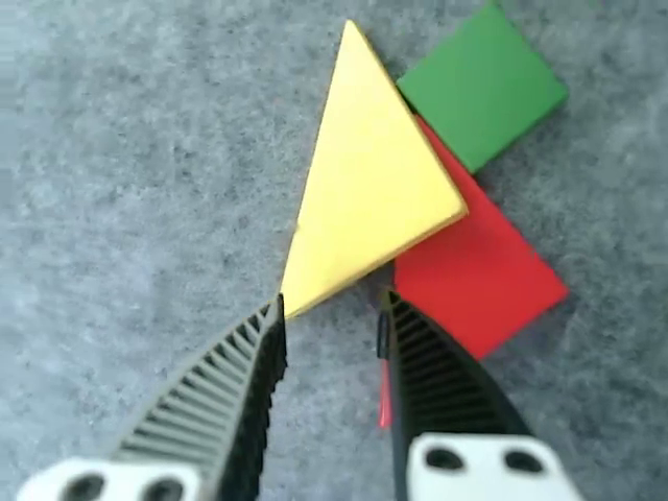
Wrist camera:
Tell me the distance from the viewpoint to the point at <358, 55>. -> 13.9 cm.
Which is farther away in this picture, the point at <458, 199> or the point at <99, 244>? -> The point at <99, 244>.
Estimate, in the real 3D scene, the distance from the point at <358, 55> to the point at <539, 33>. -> 5.5 cm.
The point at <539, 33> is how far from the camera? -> 14.3 cm.
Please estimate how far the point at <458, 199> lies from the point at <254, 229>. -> 6.9 cm.
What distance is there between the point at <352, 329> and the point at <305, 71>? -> 8.5 cm.
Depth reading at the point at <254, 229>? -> 15.8 cm.
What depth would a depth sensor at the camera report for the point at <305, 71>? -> 15.4 cm.
